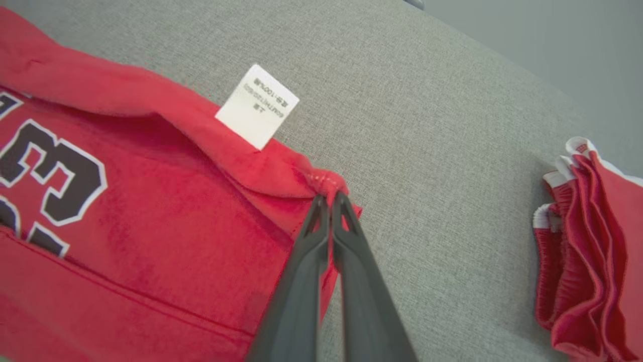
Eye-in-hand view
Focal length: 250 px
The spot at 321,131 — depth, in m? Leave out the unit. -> 0.187
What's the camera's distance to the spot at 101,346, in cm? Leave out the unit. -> 11.7
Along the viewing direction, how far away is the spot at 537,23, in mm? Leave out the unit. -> 458
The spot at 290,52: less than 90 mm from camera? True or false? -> false
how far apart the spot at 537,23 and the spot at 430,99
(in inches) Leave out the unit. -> 18.1
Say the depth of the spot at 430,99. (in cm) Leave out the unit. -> 22.4
